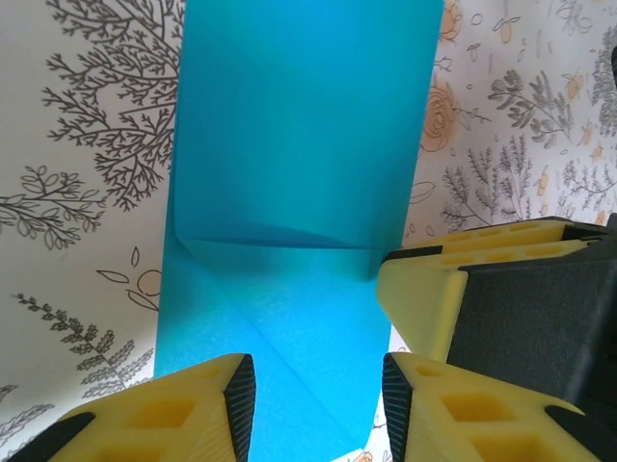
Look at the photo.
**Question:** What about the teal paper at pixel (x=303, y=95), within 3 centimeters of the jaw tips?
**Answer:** no

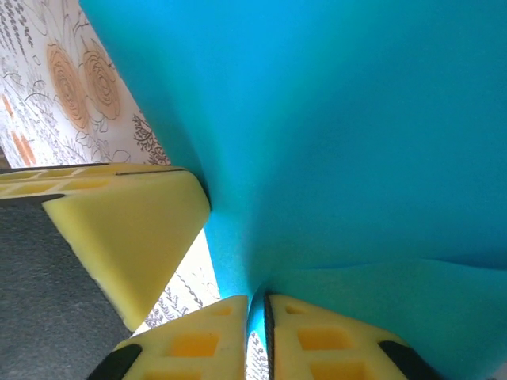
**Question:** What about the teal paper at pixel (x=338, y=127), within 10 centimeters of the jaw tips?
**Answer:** yes

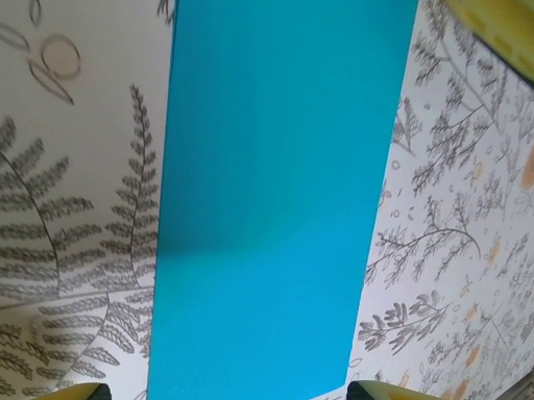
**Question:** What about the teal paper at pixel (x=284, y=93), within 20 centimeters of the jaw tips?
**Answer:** yes

